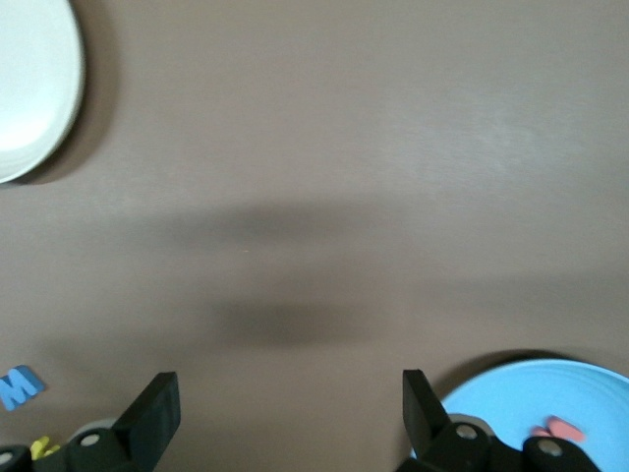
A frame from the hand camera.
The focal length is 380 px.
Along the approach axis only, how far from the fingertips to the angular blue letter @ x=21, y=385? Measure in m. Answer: about 0.172 meters
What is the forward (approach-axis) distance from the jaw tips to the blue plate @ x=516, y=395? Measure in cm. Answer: about 11.6 centimeters
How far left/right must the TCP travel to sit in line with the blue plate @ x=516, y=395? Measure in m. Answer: right: 0.166 meters
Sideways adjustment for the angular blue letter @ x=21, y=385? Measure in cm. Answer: left: 25.7 centimeters
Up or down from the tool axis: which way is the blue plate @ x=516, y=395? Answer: down
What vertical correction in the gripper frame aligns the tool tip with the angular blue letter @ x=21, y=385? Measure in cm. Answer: down: 9.6 centimeters
